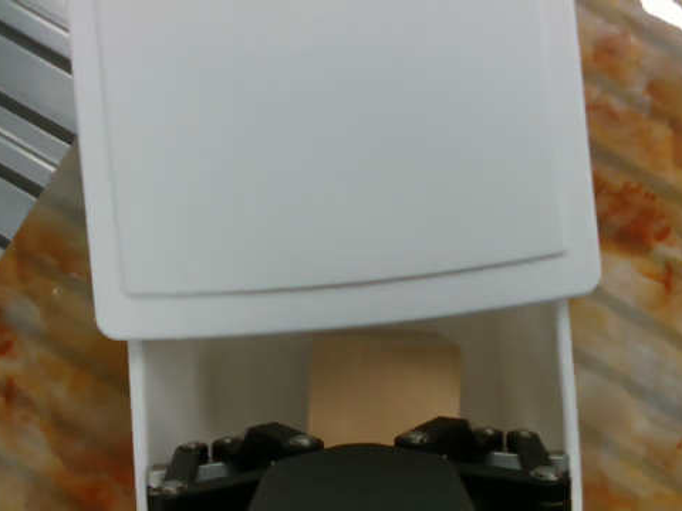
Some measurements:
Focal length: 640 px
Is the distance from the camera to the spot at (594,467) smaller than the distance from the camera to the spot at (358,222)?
No.
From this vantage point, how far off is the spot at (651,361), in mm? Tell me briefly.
About 406 millimeters.
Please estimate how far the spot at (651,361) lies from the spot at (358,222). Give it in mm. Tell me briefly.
Estimated: 285 millimeters.
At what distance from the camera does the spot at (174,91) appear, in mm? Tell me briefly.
Close to 214 millimeters.
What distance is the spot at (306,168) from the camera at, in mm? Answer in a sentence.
The spot at (306,168) sits about 213 millimeters away.
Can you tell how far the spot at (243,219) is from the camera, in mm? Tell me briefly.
About 213 millimeters from the camera.
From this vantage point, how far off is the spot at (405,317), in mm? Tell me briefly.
213 millimeters from the camera.
